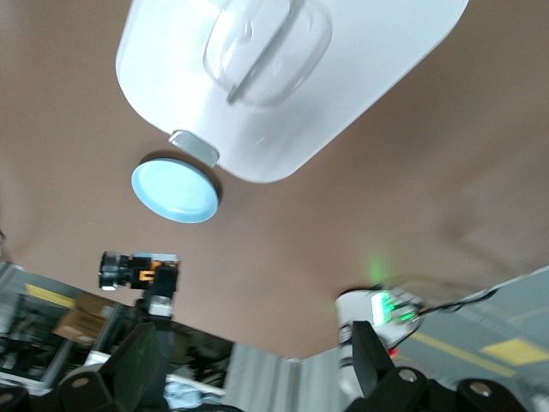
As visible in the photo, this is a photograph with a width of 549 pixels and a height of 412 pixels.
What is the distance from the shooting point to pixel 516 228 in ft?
2.130

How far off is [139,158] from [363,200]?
0.460 metres

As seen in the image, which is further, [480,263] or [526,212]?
[480,263]

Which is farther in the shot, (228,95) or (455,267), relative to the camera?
(455,267)

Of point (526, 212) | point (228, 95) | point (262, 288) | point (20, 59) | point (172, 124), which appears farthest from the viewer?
point (262, 288)

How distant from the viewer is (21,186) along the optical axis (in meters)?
0.817

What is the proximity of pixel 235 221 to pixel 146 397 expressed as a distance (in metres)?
0.393

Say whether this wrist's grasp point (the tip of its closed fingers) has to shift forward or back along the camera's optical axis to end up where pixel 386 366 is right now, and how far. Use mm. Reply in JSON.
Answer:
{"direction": "back", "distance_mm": 51}

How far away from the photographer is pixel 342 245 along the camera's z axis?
78.2 centimetres

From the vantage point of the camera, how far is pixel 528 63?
16.96 inches

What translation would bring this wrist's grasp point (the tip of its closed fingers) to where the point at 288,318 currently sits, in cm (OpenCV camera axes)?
(5.3, 32.0, 97.5)

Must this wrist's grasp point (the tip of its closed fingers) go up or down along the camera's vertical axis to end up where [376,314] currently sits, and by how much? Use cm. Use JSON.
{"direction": "down", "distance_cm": 21.6}

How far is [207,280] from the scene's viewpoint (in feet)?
3.367

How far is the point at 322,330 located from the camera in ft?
3.833

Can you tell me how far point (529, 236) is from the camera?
660 mm

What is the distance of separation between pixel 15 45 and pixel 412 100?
2.056 ft

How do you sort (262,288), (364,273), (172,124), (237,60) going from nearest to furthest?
(237,60), (172,124), (364,273), (262,288)

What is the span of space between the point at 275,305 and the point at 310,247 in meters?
0.365

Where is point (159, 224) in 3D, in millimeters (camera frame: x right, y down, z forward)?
(-295, 43, 840)

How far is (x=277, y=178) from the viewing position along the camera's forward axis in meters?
0.443

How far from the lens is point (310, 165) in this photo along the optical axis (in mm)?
614

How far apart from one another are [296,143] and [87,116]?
442mm

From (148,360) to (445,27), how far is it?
330mm

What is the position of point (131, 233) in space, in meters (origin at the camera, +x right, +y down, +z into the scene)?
(-0.390, 0.069, 0.890)

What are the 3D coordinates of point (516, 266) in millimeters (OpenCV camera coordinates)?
(537, 132, 734)

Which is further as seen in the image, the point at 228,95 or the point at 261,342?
the point at 261,342

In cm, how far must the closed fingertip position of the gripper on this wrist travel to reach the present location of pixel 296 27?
26.2
